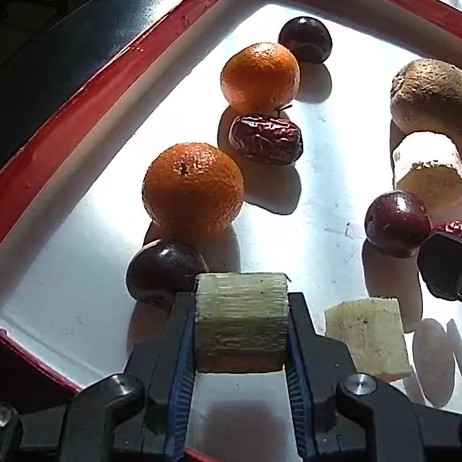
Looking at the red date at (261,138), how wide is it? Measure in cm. 2.0 centimetres
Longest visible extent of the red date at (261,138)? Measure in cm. 3.2 centimetres
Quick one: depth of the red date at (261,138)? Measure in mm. 174 millimetres
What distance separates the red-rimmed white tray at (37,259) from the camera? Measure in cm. 15.2 centimetres
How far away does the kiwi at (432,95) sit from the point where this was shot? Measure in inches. 7.0 inches
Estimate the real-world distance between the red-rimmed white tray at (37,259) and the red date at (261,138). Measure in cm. 10.4 centimetres
